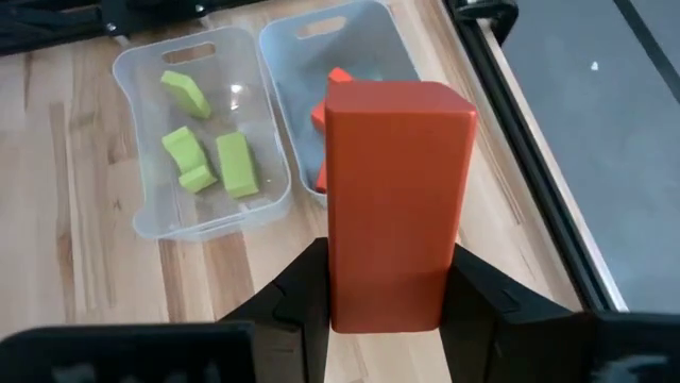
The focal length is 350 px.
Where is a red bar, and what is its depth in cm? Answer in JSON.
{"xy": [390, 202], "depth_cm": 7.7}
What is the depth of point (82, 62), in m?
0.431
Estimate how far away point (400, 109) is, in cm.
6.8
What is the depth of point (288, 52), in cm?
38.9
